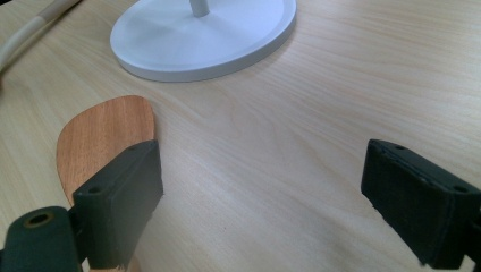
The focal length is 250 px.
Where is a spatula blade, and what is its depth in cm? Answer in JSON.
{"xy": [104, 136], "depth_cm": 18.4}
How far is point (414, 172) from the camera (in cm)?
7.2
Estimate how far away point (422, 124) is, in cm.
16.3
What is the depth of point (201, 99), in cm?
20.5
